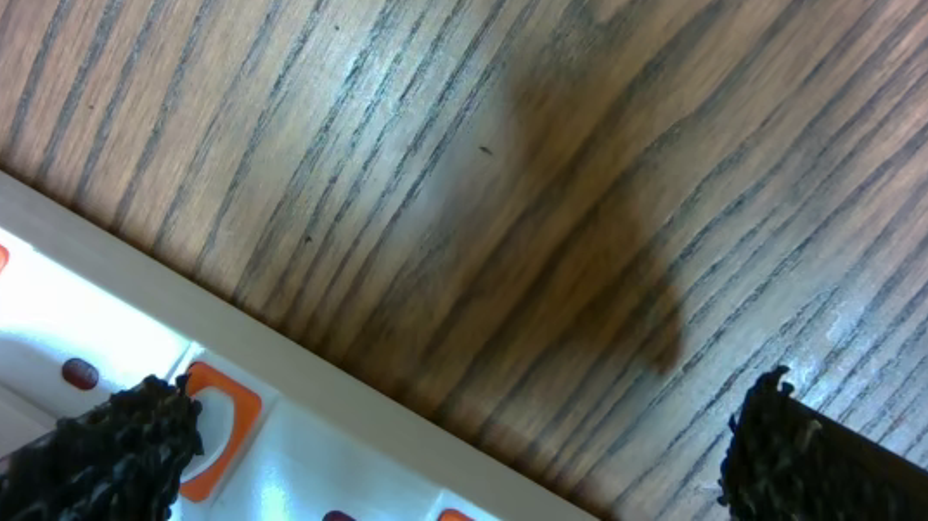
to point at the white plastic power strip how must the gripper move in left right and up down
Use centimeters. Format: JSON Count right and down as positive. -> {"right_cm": -2.4, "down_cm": 1.4}
